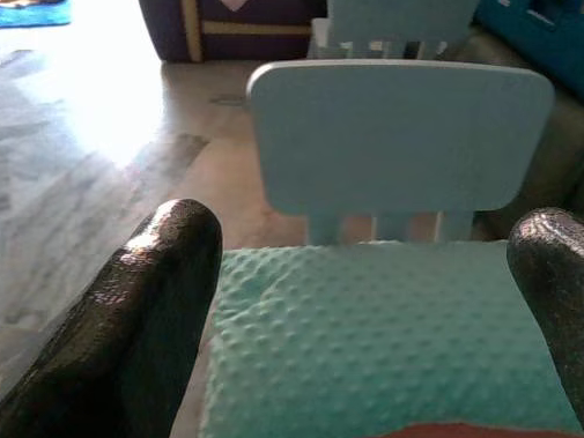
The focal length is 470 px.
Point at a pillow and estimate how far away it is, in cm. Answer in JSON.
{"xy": [342, 346], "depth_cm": 45.4}
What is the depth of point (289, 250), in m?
0.57
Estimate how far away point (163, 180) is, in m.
1.35
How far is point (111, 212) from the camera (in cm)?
122.9
